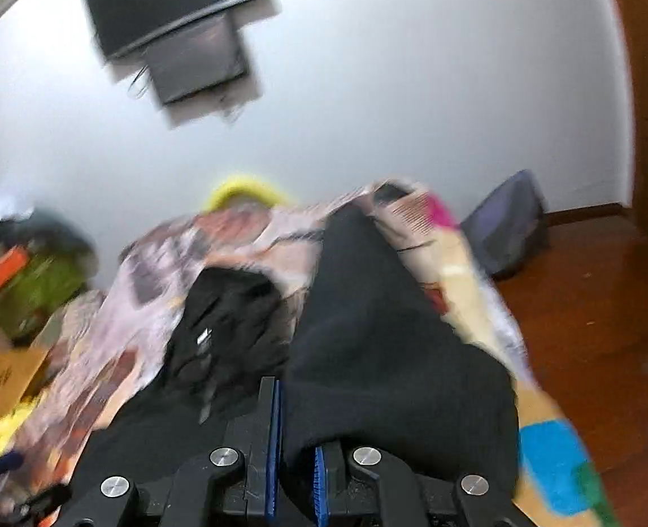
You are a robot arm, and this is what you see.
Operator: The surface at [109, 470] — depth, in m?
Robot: Looks like 0.312 meters.
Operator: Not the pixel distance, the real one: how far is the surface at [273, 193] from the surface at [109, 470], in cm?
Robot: It comes to 131.4 centimeters.
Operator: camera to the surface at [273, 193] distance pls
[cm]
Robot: The depth is 149.9 centimeters.
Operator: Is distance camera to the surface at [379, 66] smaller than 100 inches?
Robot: Yes.
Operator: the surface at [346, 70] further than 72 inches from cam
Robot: No.
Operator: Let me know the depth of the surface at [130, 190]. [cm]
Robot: 143.9 centimeters or so.
